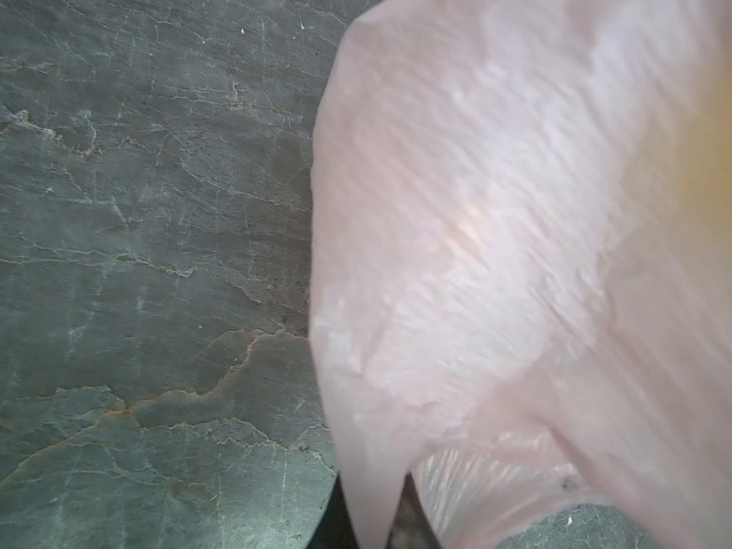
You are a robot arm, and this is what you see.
Input: I want to know how far the spot at pixel (200, 146) is from the camera.
Output: About 197 mm.
Input: Assess if the spot at pixel (142, 499) is at a larger distance from the camera than the spot at pixel (174, 221). Write 1 for yes and 0 for no.
Output: 0
Input: Can you measure the spot at pixel (174, 221) to the spot at pixel (142, 499)?
Output: About 129 mm.
Input: distance camera the spot at pixel (201, 102)
Output: About 205 mm.
Input: The spot at pixel (11, 111) — depth?
Output: About 161 mm.
Input: How far does the camera sit from the spot at pixel (177, 246)?
Output: About 177 mm.
